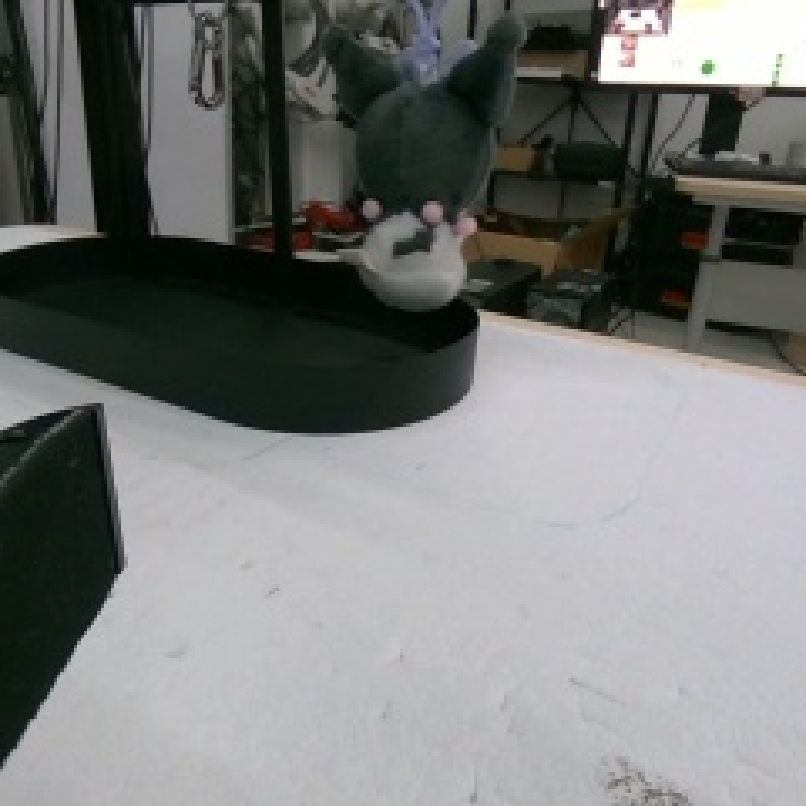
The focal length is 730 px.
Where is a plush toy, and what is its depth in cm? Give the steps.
Location: (428, 122)
Edges: (427, 74), (445, 302)
Size in pixels = √((445 - 427)² + (302 - 74)²) = 229 px
True size ≈ 10.8 cm
Depth = focal length × true size / size in pixels = 730 × 10.8 / 229 = 34.4 cm
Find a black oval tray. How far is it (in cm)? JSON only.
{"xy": [246, 334], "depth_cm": 40.6}
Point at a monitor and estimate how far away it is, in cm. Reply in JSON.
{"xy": [690, 45], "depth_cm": 149.9}
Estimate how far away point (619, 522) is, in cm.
24.6
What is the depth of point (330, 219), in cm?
294.1
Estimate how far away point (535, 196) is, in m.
3.077
